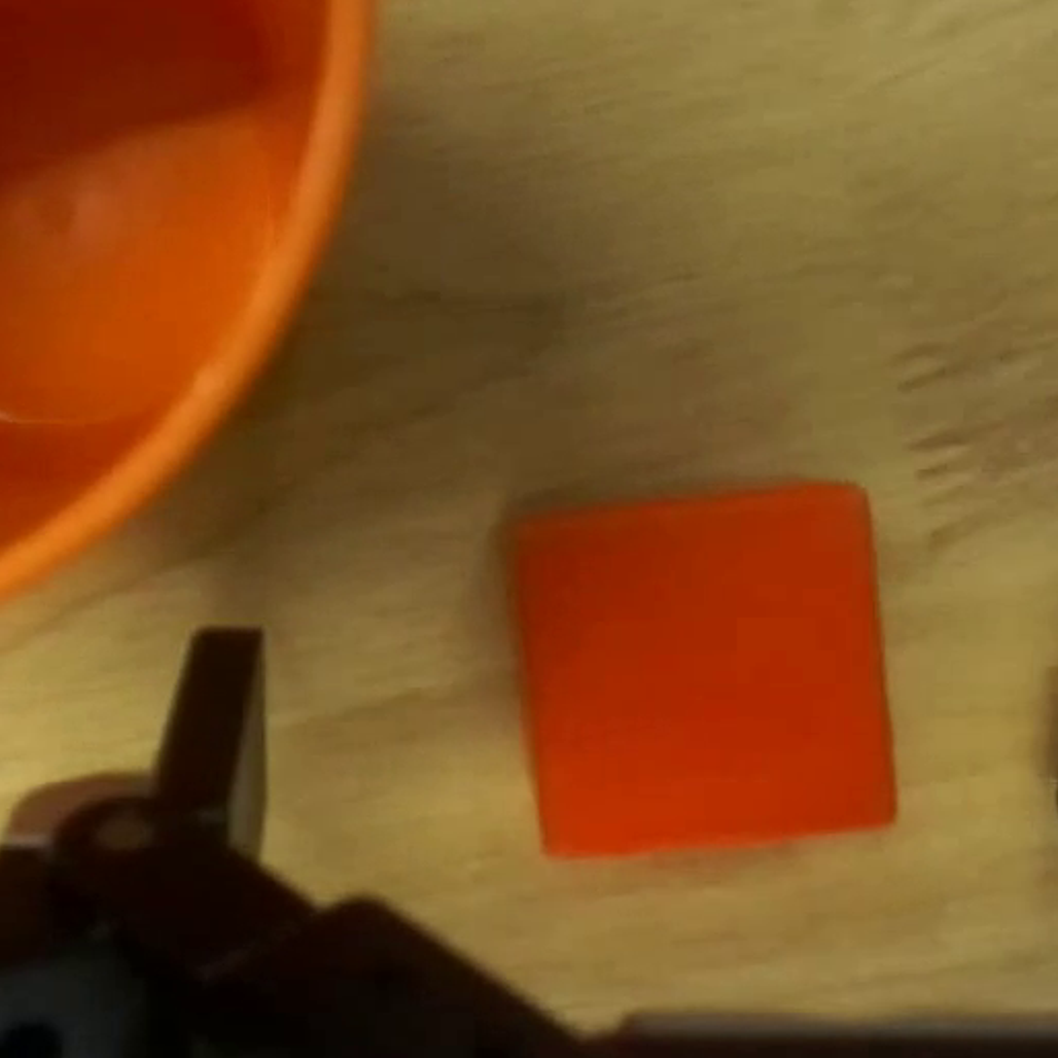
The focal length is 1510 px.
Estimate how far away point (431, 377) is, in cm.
16.6
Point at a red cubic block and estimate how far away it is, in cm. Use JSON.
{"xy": [707, 674], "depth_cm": 14.3}
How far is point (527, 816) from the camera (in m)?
0.168
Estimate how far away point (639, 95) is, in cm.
16.3
